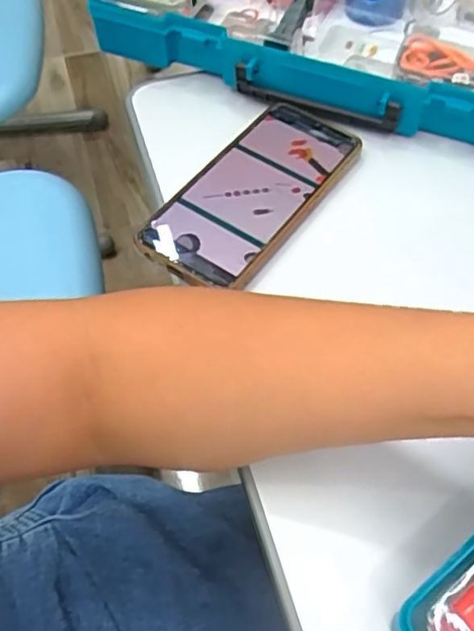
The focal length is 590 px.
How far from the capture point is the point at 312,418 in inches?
9.60

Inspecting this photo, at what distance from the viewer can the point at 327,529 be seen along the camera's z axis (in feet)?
0.92

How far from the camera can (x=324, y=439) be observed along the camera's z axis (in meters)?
0.25

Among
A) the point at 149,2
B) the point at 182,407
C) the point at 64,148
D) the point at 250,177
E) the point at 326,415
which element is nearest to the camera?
the point at 326,415

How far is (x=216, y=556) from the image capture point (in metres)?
0.41

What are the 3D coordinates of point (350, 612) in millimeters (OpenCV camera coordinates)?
(52, 134, 261)

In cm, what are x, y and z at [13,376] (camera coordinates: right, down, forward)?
(-9.1, 2.5, 25.0)

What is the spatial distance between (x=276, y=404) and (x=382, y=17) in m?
0.35

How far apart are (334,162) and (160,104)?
6.06 inches

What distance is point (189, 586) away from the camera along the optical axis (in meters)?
0.39

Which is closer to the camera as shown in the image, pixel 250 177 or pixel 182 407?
pixel 182 407

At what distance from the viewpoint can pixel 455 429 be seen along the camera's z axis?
0.732 feet

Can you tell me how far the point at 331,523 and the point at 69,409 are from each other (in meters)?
0.13

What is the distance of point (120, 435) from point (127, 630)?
0.17m

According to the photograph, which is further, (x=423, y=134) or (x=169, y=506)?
(x=169, y=506)

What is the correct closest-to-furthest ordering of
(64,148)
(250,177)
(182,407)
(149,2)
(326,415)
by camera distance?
(326,415)
(182,407)
(250,177)
(149,2)
(64,148)

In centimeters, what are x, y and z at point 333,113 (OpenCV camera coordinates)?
(6.7, -14.0, 40.7)

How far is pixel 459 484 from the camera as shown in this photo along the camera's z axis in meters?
0.28

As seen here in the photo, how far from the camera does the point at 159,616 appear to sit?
0.38 metres

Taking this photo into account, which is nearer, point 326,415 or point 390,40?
point 326,415

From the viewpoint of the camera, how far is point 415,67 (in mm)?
389

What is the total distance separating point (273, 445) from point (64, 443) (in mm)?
94

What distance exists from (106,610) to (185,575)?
5.3 cm
